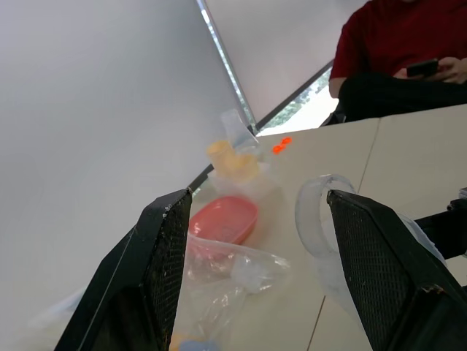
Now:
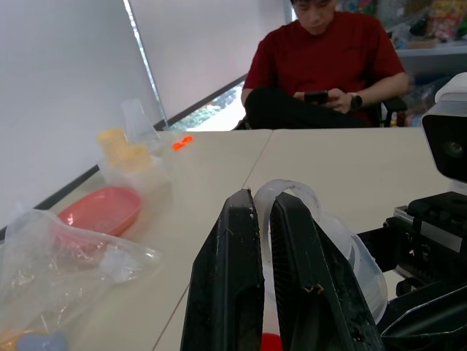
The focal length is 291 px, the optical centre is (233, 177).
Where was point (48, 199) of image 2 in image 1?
hidden
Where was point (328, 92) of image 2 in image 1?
[439, 61]
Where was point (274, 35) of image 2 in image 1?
[360, 14]
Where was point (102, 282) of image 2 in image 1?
[238, 291]
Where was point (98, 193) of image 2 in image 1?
[214, 204]
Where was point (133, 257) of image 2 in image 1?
[264, 266]
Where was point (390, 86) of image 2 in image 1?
out of view
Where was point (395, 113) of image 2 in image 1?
out of view
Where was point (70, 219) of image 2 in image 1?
[196, 230]
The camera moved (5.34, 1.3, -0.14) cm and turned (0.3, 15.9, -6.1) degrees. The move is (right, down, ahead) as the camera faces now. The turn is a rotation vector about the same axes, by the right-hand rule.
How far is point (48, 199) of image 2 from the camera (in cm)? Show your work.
Same point in image 1: hidden, so can't triangulate
Estimated depth: about 67.9 cm
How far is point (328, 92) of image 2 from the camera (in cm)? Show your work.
Same point in image 1: (439, 61)
Lens distortion: small
Corrected for the turn = (439, 61) rotated by (-0.3, -15.9, 6.1) degrees = (344, 94)
Disparity in x = 344 - 328 = 16 px
Pixels from centre = 344 - 233 = 111 px
Depth = (focal length * move right - pixels from centre * move ahead) / disparity = (291 * 5.34 - 111 * (-0.14)) / 16 = (1553.94 - (-15.54)) / 16 = 1569.48 / 16 = 98.1 cm
